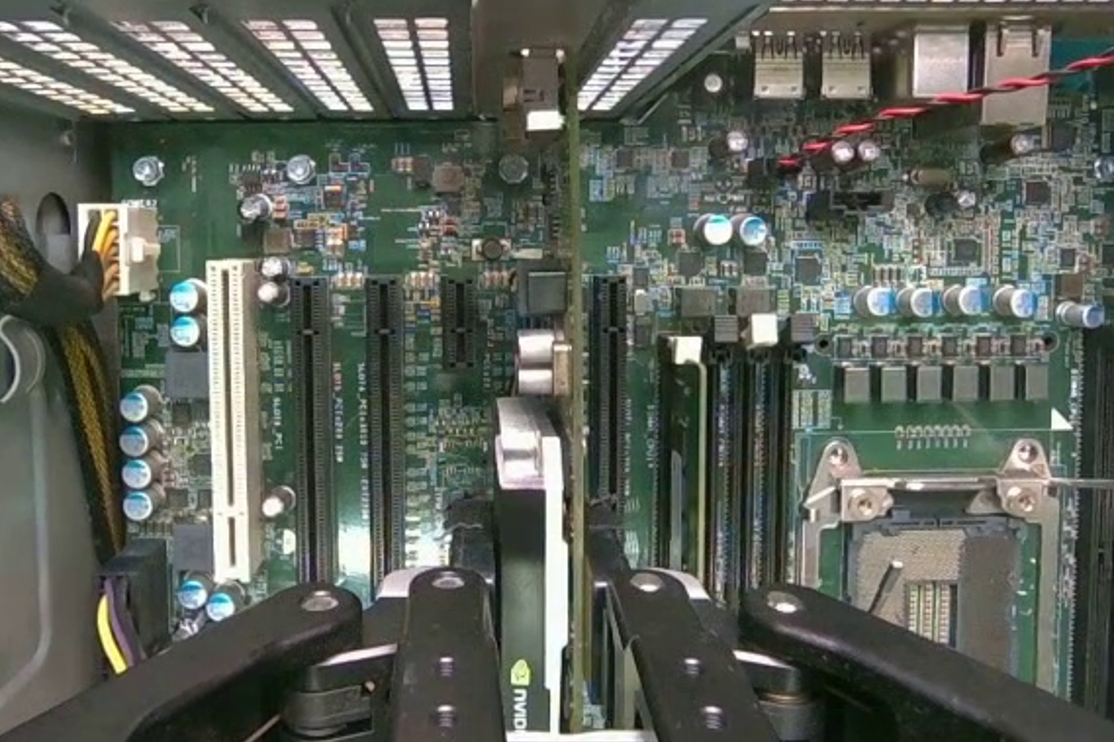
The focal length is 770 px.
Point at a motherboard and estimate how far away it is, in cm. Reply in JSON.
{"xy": [833, 363], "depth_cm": 22.0}
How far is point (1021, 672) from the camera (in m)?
0.225
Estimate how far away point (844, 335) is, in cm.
21.9
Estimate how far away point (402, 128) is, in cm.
21.4
